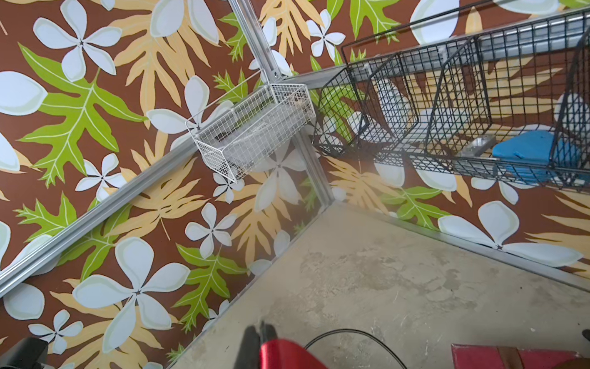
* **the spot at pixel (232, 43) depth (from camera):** 28in.
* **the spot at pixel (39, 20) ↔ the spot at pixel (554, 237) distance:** 39in.
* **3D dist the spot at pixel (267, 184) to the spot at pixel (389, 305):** 17in.
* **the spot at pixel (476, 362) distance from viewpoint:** 16in.
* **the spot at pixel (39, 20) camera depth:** 18in.
